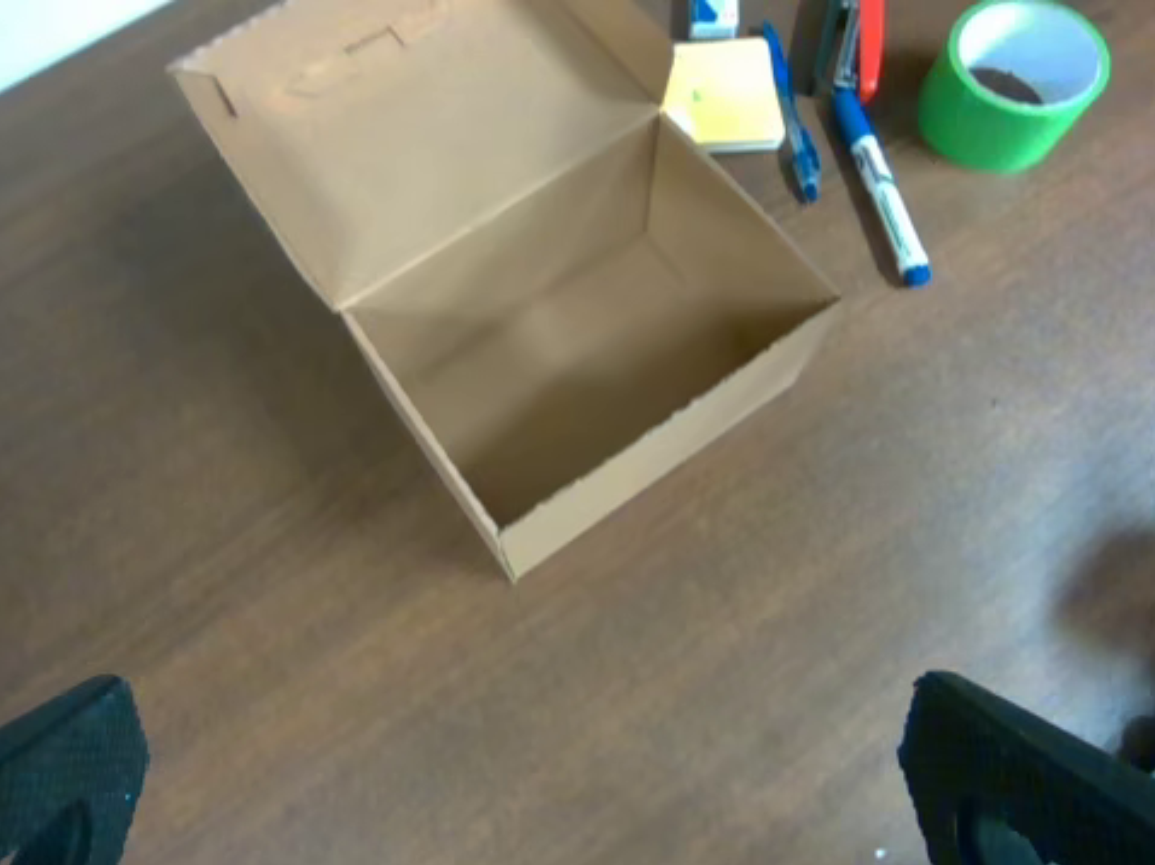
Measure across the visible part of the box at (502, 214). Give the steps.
Physical size ≈ 18.8 cm
Endpoints: (344, 323), (659, 107)
Size in the image = sqrt((659 - 344)^2 + (323 - 107)^2) = 382 px
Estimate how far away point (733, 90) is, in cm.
50.0
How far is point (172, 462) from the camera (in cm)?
44.8
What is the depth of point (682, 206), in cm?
42.1
